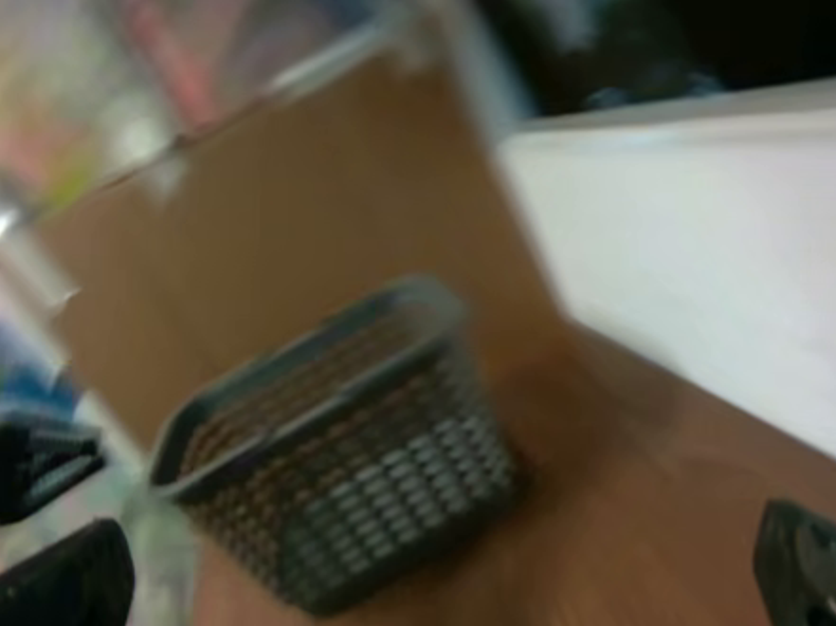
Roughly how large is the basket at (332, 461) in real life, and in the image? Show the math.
Actual size ≈ 34.9 cm
Edges: (210, 534), (479, 384)
Apparent size = √((479 - 210)² + (534 - 384)²) = 308 px
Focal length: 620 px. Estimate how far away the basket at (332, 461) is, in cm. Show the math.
Depth = focal length · actual size / apparent size = 620 · 34.9 / 308 = 70.3 cm
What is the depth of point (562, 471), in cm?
82.0
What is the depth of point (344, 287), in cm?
105.9
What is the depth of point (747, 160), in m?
0.539
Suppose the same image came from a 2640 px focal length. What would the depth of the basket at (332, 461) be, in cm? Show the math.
Depth = focal length · actual size / apparent size = 2640 · 34.9 / 308 = 299.1 cm
